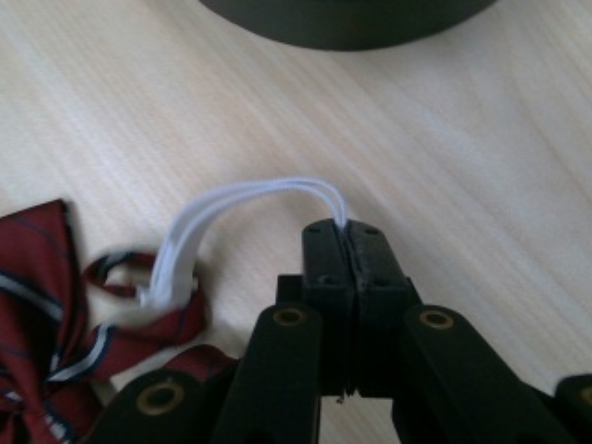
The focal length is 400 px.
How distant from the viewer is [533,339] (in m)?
0.117

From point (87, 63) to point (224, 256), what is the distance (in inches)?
3.02

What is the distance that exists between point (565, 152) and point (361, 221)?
0.066m

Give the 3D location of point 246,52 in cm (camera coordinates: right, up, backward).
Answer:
(-1.5, 5.3, -12.5)

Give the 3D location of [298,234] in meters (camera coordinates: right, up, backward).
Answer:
(0.001, -0.004, -0.122)

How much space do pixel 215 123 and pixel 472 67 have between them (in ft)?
0.267

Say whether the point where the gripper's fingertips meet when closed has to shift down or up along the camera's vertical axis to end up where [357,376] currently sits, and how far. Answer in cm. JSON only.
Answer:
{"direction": "down", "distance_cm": 2.2}

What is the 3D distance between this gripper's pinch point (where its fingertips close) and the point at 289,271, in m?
0.017

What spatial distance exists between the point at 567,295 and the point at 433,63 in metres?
0.080

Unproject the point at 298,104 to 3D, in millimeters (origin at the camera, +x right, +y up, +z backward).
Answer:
(1, 36, -124)

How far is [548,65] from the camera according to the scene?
0.122 m

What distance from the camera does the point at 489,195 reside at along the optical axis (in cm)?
12.1

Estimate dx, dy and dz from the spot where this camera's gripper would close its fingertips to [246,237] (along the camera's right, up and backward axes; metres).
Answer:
(-0.025, 0.004, -0.012)

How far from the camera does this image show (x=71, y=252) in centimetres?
12.7

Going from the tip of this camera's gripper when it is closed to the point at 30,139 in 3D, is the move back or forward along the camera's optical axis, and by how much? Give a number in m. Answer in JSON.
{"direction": "forward", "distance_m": 0.018}

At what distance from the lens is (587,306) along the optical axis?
11.6 cm

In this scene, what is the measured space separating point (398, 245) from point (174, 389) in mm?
81

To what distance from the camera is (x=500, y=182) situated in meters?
0.122

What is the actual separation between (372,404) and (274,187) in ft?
0.235

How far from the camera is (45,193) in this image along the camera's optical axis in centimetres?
13.0

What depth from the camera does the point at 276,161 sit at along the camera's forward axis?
0.407ft

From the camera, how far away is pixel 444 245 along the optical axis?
11.9 cm
